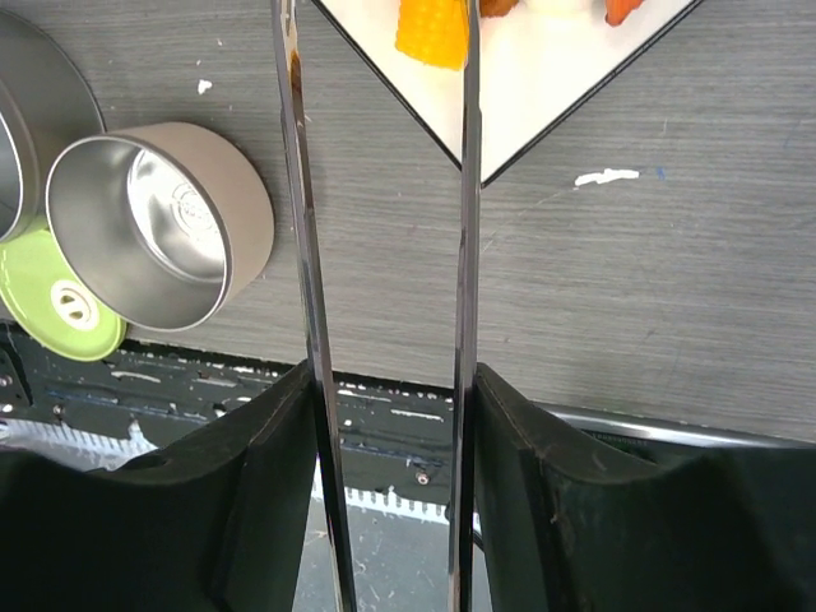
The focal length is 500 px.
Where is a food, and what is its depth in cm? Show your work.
Position in the image: (431, 31)
Endpoints: (397, 35), (467, 35)
Span in the image = 467 - 397 = 70 px
Real span ≈ 3.1 cm
Depth = focal length × real span / span in the image = 500 × 3.1 / 70 = 22.1 cm
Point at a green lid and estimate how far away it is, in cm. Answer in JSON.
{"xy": [43, 293], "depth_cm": 39.2}
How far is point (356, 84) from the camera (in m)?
0.27
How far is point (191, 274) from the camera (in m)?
0.35
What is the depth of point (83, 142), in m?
0.26
